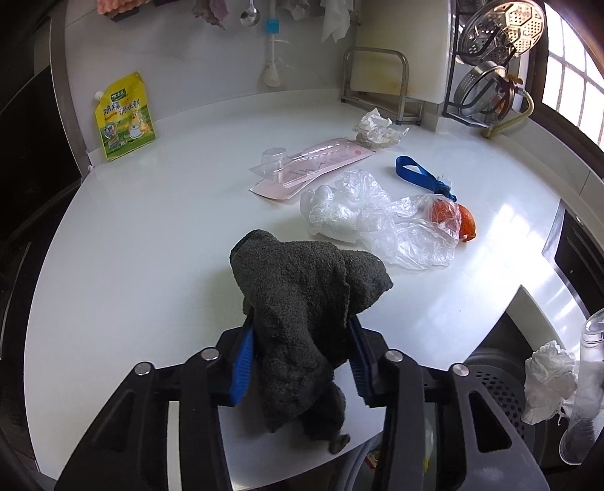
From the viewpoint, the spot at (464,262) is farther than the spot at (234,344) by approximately three inches.
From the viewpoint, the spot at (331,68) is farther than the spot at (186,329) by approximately thirteen inches.
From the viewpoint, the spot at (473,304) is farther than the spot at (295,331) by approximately two inches.
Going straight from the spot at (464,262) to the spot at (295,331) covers six inches.
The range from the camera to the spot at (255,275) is four inches.
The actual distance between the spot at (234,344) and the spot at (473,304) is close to six inches.
